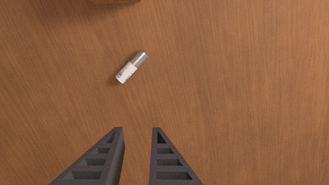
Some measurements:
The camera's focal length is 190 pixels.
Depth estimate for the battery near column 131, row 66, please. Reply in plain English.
It's roughly 9.7 inches from the lens.
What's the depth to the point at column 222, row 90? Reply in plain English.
11.9 inches.
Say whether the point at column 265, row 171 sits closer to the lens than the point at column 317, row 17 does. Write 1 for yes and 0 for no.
0
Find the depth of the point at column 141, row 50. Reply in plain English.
Somewhere near 9.7 inches.
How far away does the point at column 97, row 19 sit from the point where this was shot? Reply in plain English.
It's 9.2 inches away.
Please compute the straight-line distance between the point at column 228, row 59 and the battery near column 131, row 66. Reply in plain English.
My estimate is 5.7 inches.
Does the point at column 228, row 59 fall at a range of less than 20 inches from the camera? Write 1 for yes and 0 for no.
1
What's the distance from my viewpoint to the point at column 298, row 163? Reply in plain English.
It's 15.6 inches away.
